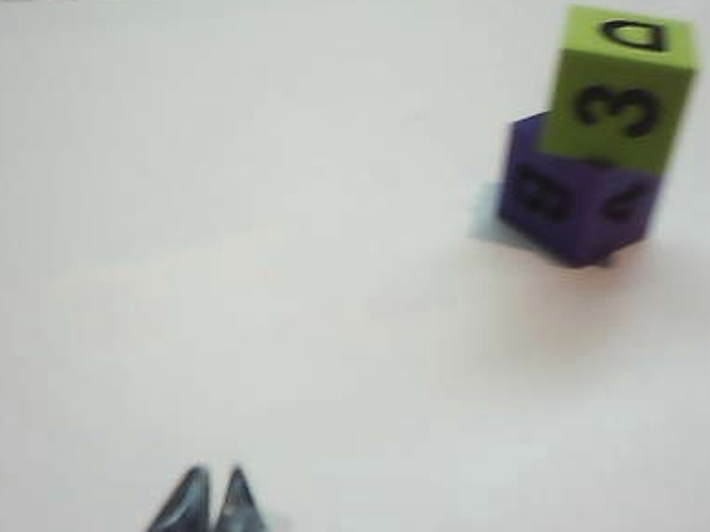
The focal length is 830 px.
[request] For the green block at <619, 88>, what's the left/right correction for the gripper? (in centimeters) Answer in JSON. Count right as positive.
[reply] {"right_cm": 13}
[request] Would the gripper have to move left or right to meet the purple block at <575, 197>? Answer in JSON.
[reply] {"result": "right"}
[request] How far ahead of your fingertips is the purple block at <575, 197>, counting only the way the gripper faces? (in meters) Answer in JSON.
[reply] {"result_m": 0.24}
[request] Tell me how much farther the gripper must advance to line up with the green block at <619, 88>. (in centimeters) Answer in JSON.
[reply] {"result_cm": 24}
